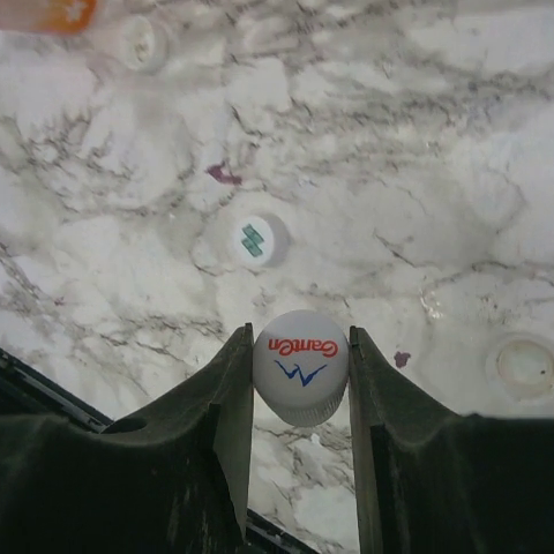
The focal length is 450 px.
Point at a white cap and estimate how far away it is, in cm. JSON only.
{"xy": [259, 236], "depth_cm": 24.5}
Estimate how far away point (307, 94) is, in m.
0.233
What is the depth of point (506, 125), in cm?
19.0
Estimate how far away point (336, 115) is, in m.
0.226
